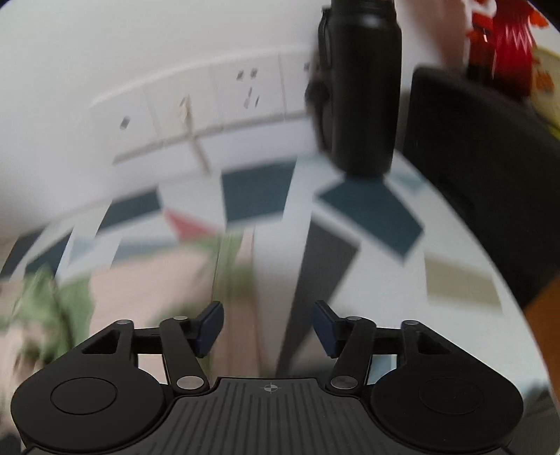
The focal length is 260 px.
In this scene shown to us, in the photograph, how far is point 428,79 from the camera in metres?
0.24

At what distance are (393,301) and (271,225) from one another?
0.456 ft

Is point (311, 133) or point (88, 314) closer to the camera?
point (88, 314)

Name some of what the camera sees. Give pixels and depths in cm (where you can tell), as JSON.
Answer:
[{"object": "black bottle", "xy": [362, 84], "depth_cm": 22.3}, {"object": "black box", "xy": [490, 175]}, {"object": "wall sockets", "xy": [217, 102], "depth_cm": 29.2}]

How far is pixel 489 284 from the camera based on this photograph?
0.18 metres

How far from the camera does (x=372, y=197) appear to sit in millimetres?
280

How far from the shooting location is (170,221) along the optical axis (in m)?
0.29

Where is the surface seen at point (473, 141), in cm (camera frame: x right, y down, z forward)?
(22.6, -11.1, 20.5)

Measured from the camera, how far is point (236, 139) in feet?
1.09

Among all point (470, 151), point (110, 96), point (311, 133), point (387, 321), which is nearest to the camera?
point (387, 321)

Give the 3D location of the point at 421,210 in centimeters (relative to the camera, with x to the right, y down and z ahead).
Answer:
(17.3, -3.7, 25.8)

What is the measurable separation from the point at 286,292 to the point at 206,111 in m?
0.24

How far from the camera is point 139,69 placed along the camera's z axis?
0.24 metres

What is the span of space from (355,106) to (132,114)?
0.27m

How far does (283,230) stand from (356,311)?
0.11 meters

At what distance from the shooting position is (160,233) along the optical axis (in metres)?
0.28

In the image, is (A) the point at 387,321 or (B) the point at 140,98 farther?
(B) the point at 140,98

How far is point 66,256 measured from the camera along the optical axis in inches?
10.99
